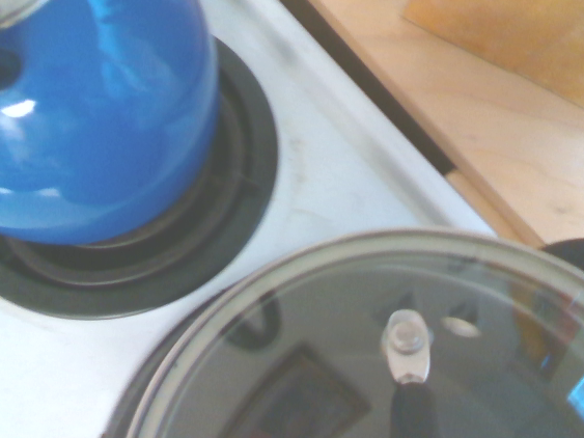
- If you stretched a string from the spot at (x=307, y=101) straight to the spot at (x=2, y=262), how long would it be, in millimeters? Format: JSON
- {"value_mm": 182}
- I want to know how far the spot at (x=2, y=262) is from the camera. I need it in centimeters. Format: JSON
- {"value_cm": 31.1}
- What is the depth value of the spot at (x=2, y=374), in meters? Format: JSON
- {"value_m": 0.302}
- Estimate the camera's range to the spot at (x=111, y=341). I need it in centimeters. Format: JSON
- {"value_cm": 30.8}
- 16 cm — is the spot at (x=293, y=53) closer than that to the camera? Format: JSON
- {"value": false}
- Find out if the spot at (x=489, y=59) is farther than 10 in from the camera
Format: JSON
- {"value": true}
